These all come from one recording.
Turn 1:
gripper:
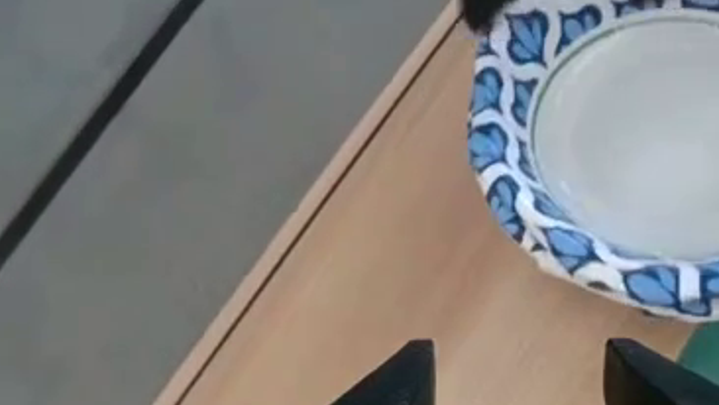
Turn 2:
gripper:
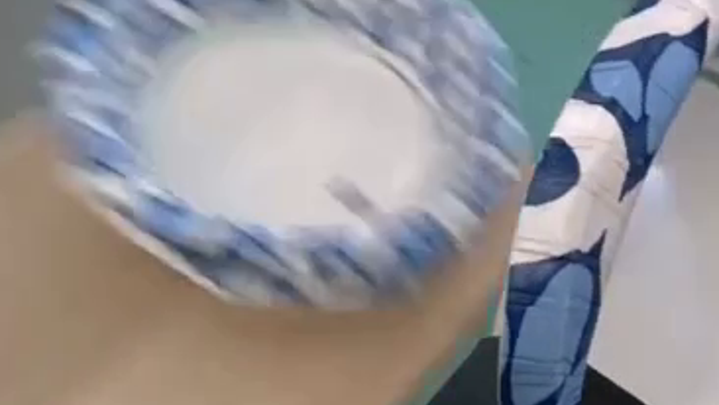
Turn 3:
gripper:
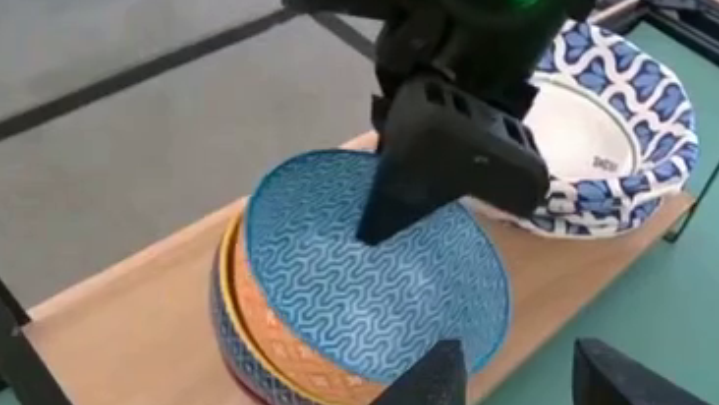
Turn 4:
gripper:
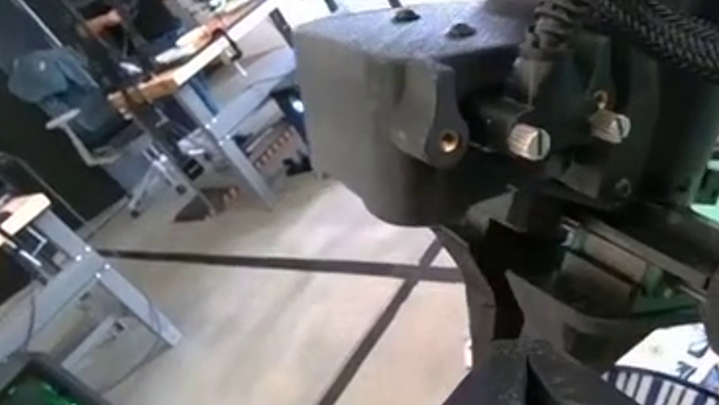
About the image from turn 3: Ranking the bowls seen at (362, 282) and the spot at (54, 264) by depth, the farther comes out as the spot at (54, 264).
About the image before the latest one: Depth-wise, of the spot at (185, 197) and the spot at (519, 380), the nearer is the spot at (519, 380).
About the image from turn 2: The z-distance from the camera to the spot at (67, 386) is 0.248 m.
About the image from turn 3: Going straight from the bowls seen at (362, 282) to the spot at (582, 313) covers 0.219 m.
